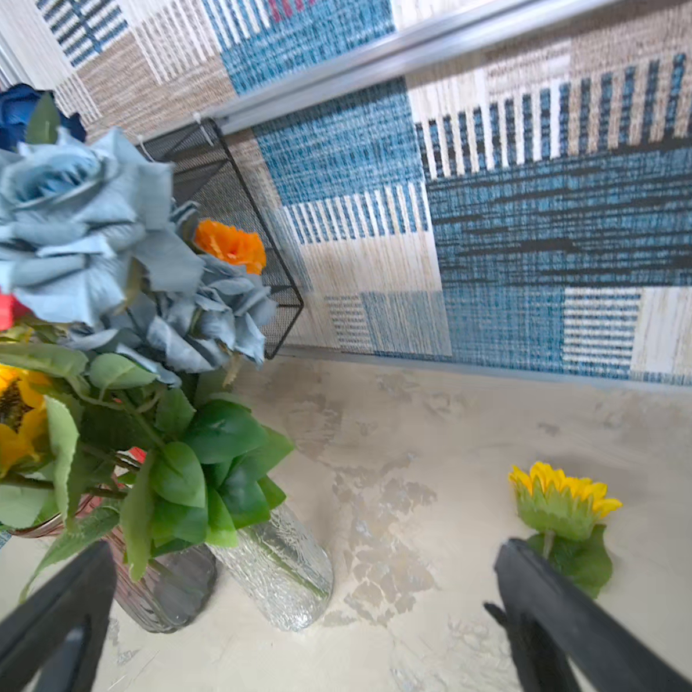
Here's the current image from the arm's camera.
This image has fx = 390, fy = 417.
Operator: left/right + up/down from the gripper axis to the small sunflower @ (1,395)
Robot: Left by 17.3 cm, down by 3.4 cm
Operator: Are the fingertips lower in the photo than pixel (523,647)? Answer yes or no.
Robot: No
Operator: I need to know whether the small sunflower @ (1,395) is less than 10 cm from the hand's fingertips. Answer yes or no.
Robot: No
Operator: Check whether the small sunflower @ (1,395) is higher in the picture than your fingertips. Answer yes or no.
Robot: Yes
